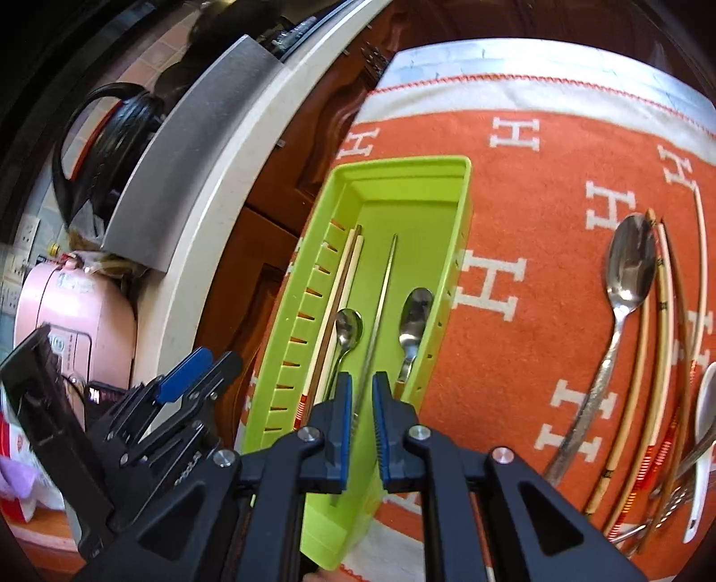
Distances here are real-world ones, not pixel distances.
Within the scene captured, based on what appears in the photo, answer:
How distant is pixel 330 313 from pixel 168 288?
18.1 centimetres

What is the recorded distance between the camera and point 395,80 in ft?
0.941

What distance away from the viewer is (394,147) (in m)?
0.248

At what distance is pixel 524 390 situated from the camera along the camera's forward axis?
0.142 metres

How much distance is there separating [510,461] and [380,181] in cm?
21.0

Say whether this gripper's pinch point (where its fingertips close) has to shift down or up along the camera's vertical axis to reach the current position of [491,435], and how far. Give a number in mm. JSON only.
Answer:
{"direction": "down", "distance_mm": 44}

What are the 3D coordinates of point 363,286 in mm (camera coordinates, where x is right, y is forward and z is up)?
(4, 222, 18)

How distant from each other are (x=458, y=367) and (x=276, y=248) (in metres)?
0.268

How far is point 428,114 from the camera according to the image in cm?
23.5

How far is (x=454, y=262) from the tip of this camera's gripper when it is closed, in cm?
8.8

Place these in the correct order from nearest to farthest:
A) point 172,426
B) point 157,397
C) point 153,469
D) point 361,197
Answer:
point 153,469
point 172,426
point 157,397
point 361,197

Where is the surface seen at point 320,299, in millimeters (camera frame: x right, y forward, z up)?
(-32, 227, 8)

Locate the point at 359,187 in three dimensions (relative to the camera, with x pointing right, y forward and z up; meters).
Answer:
(0.000, 0.226, 0.107)

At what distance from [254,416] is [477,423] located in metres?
0.166

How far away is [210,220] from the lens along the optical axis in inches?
9.33

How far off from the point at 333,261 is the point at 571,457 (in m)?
0.234

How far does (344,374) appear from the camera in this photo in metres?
0.121

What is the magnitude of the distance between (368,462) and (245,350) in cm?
22.9

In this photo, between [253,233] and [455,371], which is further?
[253,233]

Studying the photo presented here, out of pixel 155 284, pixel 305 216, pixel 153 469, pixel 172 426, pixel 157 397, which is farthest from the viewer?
pixel 305 216

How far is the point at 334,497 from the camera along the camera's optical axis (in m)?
0.187

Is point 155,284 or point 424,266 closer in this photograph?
point 424,266

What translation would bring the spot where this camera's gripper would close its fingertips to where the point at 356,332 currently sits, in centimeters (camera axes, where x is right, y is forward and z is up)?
(-0.3, 7.7, 1.9)

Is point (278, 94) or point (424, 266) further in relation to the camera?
point (278, 94)

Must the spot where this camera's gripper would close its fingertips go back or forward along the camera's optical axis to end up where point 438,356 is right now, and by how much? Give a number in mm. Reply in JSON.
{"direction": "forward", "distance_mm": 49}

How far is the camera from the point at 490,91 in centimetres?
19.9

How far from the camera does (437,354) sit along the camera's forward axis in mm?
178
